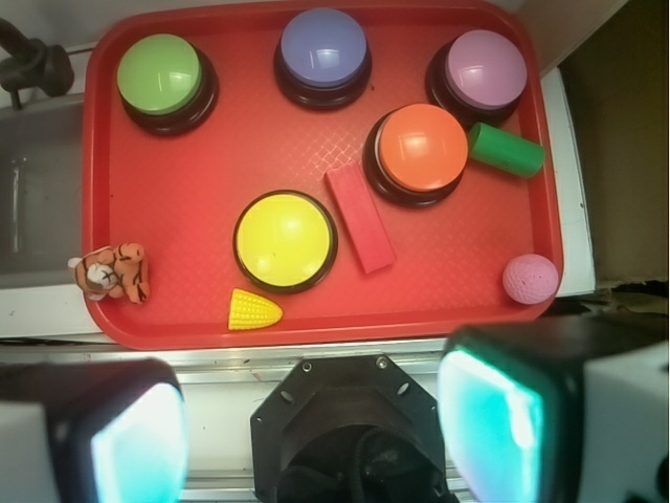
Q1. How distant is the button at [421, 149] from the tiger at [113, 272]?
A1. 255 mm

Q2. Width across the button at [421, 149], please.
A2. 72 mm

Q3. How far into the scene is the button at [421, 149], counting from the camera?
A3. 262 mm

